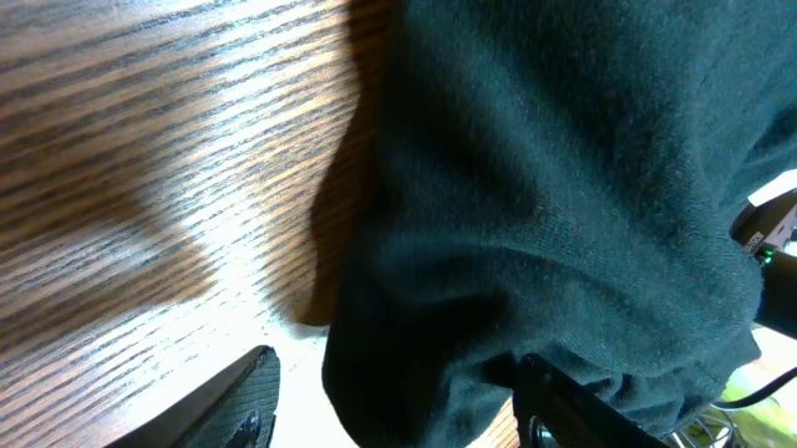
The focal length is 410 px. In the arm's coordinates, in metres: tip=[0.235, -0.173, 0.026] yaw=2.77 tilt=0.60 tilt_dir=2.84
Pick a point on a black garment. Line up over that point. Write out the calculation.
Black garment: at (588, 123)
Going straight down, the gripper lands at: (341, 308)
Error right in the picture ≈ 0.052 m
Error up in the picture ≈ 0.053 m
Picture right, in the arm's axes = (cos(yaw), sin(yaw)) = (cos(2.77), sin(2.77)) = (-0.932, 0.363)
Picture up, in the arm's axes = (-sin(yaw), cos(yaw)) = (-0.363, -0.932)
Move = error right × picture right + error up × picture up = 0.052 × (-0.932, 0.363) + 0.053 × (-0.363, -0.932) = (-0.068, -0.031) m
Goal = tip + move = (0.235, -0.173) + (-0.068, -0.031) = (0.167, -0.204) m
Distance to move = √((-0.068)² + (-0.031)²) = 0.075 m
Lined up before moving (within 0.02 m)? 0.075 ≥ 0.02, so no
